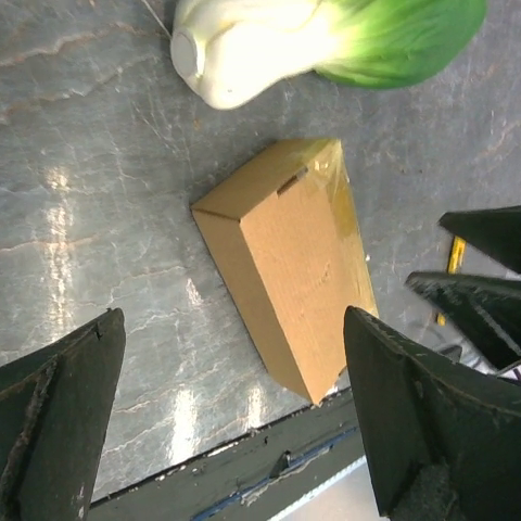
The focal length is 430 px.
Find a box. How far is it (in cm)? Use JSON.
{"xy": [277, 225], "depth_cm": 25.4}
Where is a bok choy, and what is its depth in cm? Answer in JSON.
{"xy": [233, 48], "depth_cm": 20.0}
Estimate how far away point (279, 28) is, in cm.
21.7
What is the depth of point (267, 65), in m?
0.217
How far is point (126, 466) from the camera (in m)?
0.295
